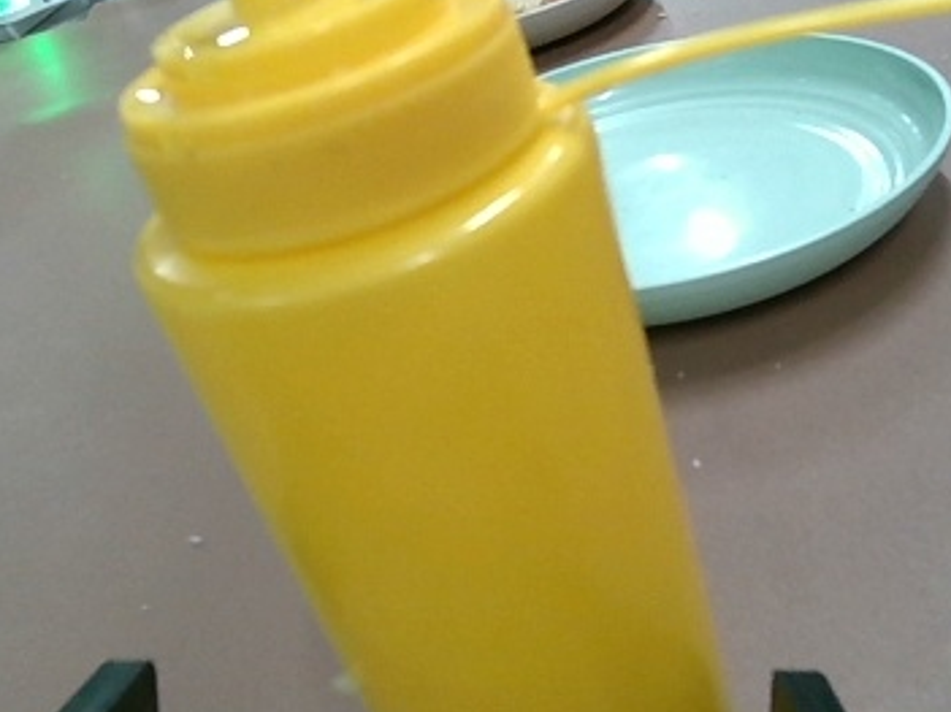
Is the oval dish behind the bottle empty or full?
The oval dish looks empty.

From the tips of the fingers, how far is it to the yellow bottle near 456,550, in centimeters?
7.1 centimetres.

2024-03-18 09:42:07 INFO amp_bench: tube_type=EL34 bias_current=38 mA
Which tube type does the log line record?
EL34

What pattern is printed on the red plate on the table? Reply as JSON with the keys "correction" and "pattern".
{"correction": "There is no red plate in view; the plate behind the bottle is pale blue-green.", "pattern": null}

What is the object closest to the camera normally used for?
Squeezing out sauces or condiments

